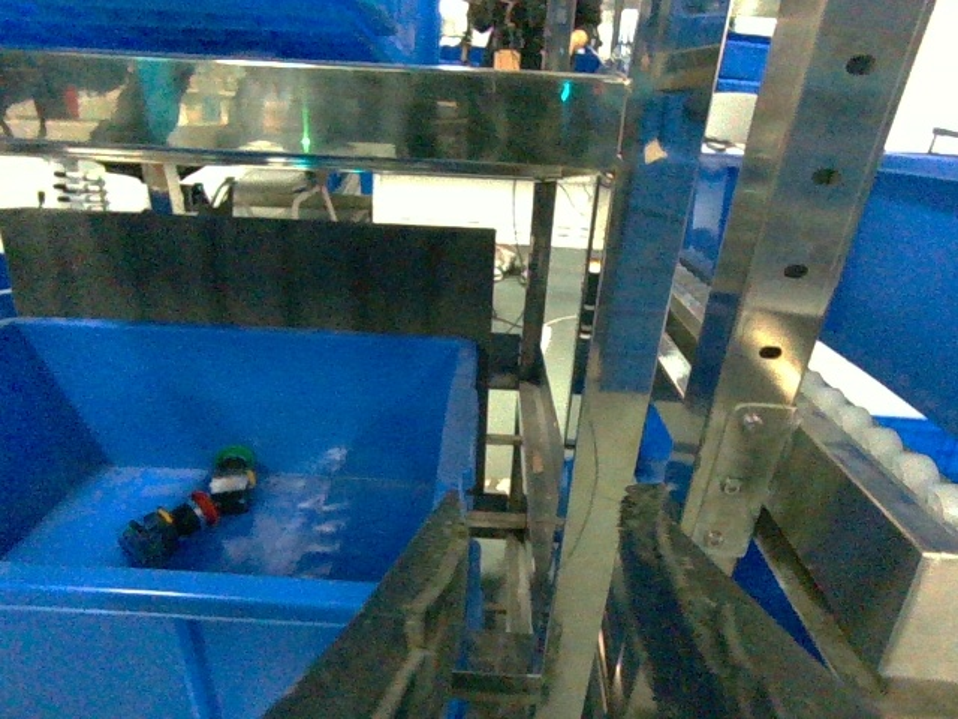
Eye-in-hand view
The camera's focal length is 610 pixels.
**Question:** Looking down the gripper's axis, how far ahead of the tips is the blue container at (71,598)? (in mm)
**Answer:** Roughly 107 mm.

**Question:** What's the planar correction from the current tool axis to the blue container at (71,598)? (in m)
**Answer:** Left 0.201 m, down 0.158 m.

